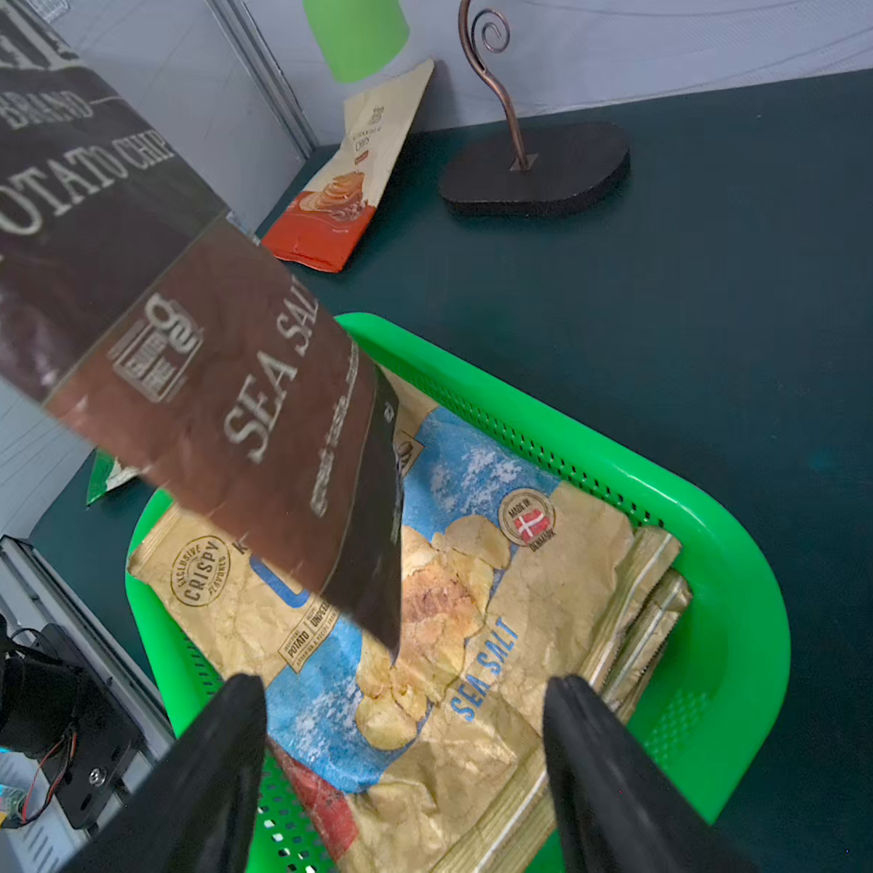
Estimate how much forward motion is left before the fingertips come level with the green basket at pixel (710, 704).
(1) 0.032 meters
(2) 0.069 meters
2
In gripper terms, how much left/right and up/down until the tool tip points at the green basket?
(1) left by 0.127 meters, then down by 0.096 meters
(2) left by 0.127 meters, then up by 0.096 meters
(3) right by 0.127 meters, then up by 0.096 meters
(4) right by 0.127 meters, then down by 0.096 meters
4
